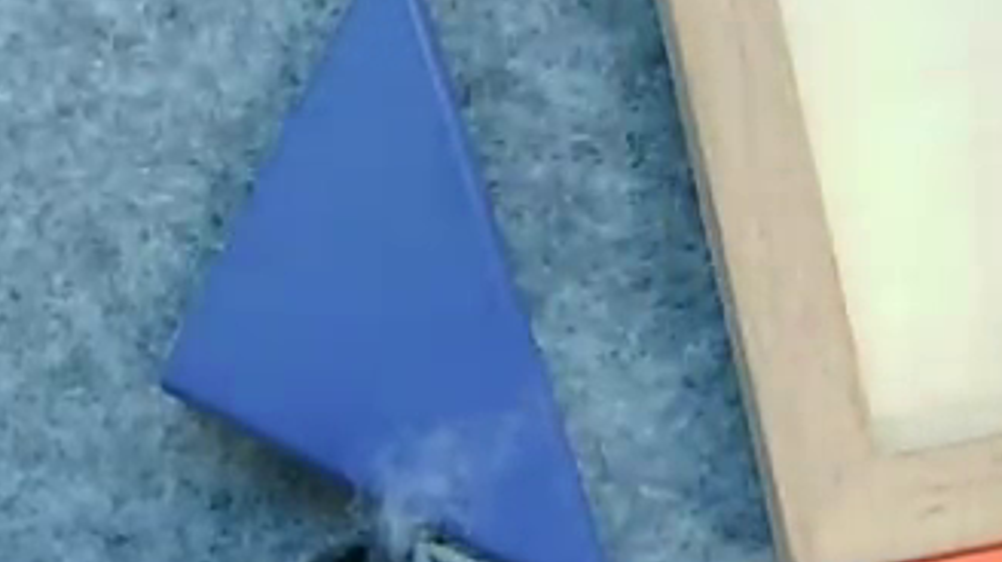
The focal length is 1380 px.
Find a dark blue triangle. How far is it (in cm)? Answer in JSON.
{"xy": [389, 319], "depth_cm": 12.2}
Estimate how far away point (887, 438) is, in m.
0.121
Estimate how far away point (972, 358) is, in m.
0.121
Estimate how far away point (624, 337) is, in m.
0.129
